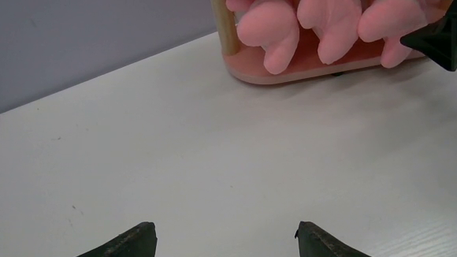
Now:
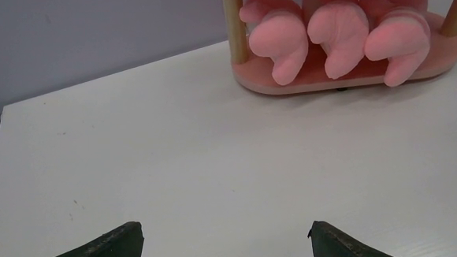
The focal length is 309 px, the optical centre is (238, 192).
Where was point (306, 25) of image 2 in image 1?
[295, 10]
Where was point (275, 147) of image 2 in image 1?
[271, 138]
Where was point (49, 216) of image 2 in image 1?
[49, 223]
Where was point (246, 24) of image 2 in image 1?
[234, 13]
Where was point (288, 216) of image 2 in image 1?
[288, 209]
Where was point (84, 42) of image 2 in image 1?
[72, 43]
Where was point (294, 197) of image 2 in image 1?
[293, 189]
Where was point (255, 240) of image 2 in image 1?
[256, 236]
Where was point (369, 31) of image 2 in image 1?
[362, 10]
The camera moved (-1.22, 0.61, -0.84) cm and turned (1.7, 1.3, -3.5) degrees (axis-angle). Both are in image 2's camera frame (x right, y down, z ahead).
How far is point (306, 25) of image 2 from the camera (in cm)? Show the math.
Same point in image 1: (295, 10)
Lens distortion: small
With the camera's turn undone = (295, 10) rotated by (-1.7, -1.3, 3.5) degrees = (297, 26)
Parallax in x = 297 - 306 = -9 px, too small to triangulate
Depth by eye ~ 43.4 cm
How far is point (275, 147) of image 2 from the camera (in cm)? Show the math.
Same point in image 1: (271, 138)
Lens distortion: small
With the camera's turn undone = (271, 138) rotated by (-1.7, -1.3, 3.5) degrees = (267, 149)
Parallax in x = 267 - 275 = -8 px, too small to triangulate
Depth by eye ~ 47.0 cm
